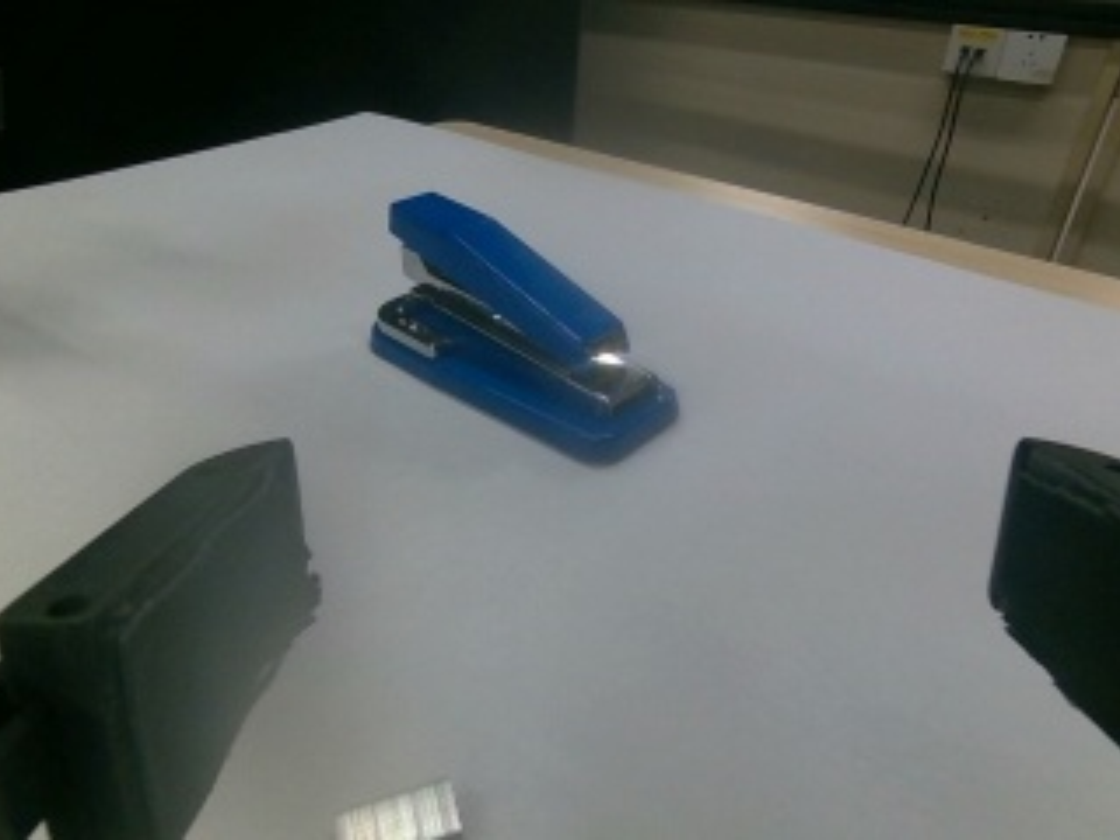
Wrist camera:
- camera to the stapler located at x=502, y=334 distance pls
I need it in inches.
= 11.3
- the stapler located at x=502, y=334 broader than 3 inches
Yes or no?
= No
